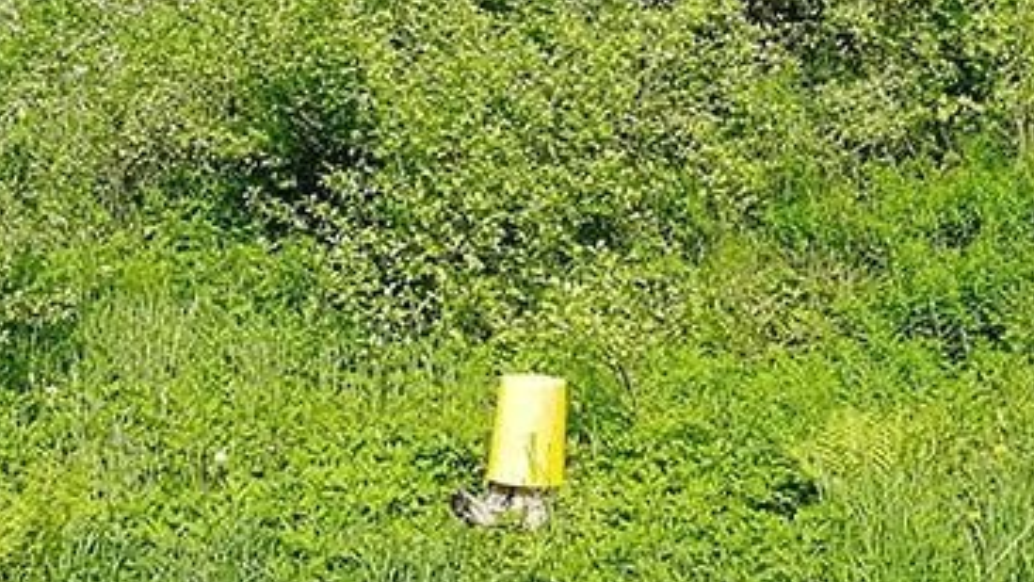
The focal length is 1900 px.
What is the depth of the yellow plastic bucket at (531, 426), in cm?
587.1
